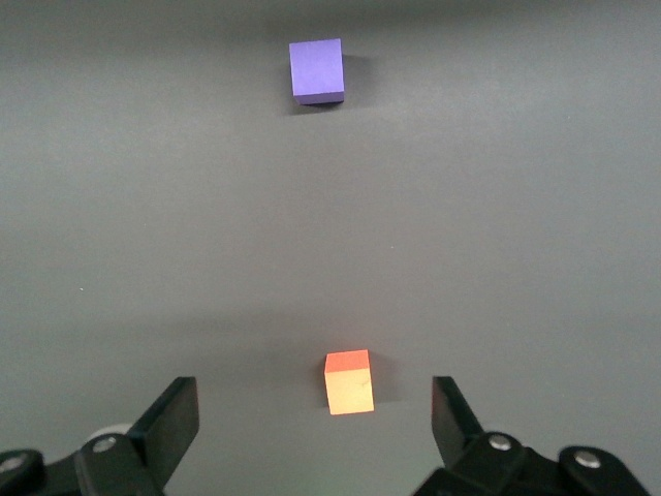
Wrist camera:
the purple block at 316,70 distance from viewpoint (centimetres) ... 47.7
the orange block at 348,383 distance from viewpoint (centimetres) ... 54.3
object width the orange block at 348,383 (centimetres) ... 6.2
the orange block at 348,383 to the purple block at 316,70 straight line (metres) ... 0.404
